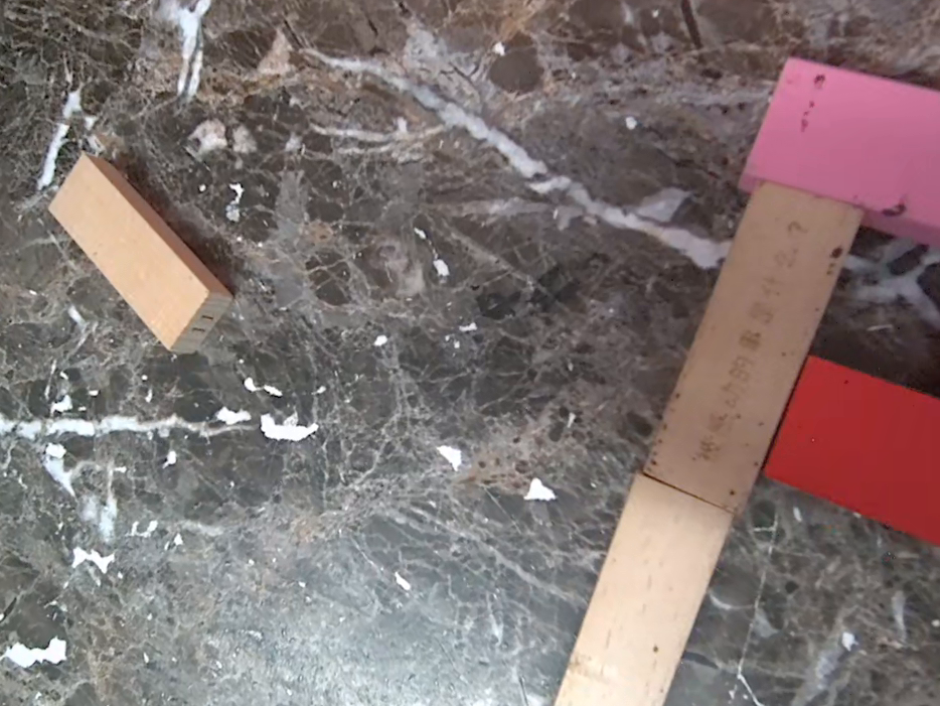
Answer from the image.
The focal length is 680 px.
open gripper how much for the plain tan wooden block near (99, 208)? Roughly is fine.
28 millimetres.
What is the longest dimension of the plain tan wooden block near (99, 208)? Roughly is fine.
77 millimetres.
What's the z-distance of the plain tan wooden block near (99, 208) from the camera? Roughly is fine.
242 millimetres.
